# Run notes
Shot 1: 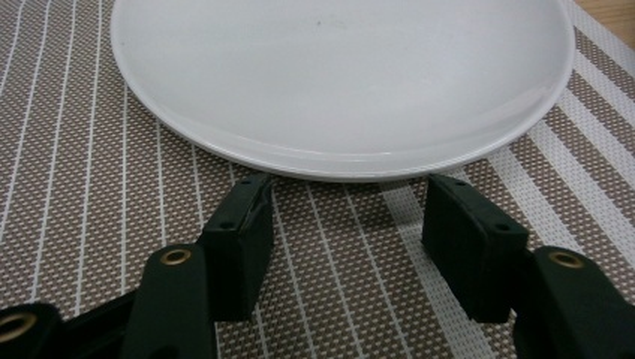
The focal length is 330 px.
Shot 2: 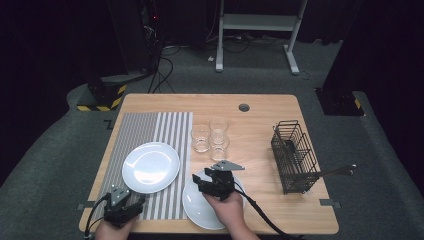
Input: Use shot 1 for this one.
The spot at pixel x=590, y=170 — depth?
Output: 124 mm
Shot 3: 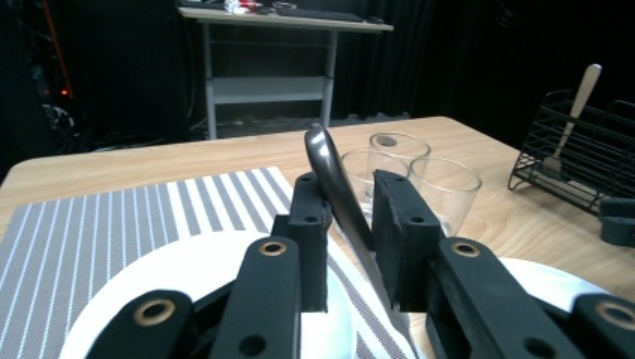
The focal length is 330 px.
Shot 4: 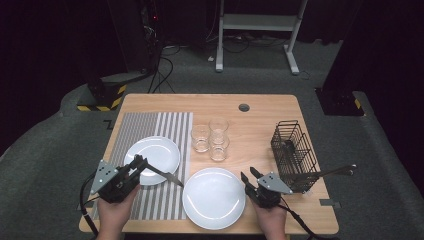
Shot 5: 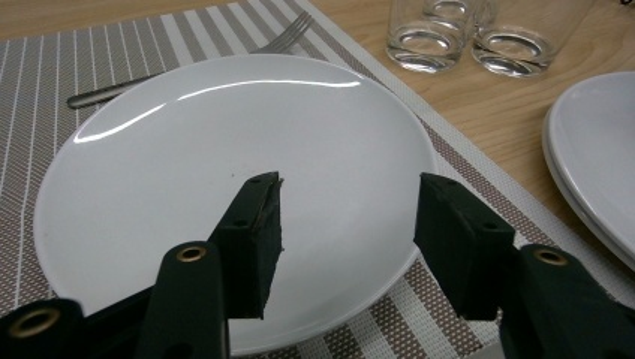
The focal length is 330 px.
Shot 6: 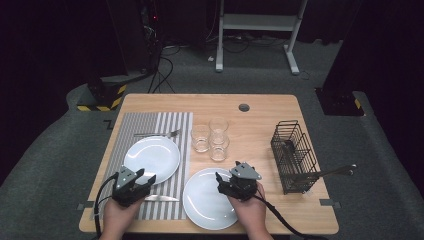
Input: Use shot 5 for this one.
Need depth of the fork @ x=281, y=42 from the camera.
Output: 288 mm
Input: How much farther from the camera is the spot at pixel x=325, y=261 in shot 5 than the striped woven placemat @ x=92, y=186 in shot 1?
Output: 32 mm
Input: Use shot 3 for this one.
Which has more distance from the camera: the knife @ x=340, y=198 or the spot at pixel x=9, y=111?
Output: The spot at pixel x=9, y=111
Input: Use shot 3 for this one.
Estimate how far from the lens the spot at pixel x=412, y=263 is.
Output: 77 mm
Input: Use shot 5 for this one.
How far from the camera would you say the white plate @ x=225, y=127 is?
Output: 206 mm
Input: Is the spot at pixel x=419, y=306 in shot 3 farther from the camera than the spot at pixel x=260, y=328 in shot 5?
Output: No
